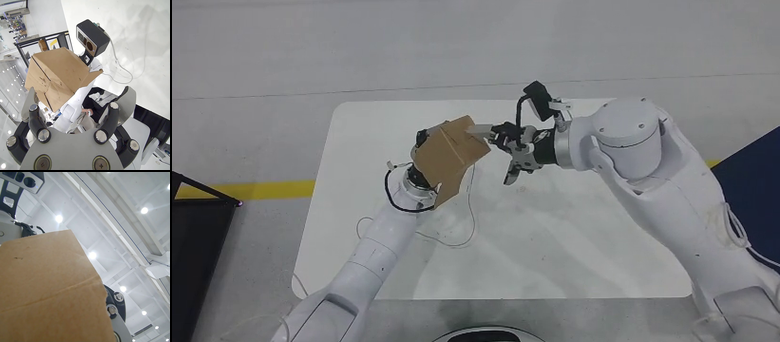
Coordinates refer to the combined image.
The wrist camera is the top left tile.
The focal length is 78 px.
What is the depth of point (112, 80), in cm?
41.3
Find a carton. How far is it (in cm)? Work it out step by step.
Location: (57, 76)
Opposite edges: (34, 54), (76, 90)
Size in pixels = √((76 − 34)² + (90 − 54)²) = 55 px
Real size ≈ 8.3 cm
Depth = focal length × real size / size in pixels = 78 × 8.3 / 55 = 11.8 cm
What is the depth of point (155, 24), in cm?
17.9
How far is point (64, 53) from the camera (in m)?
0.155
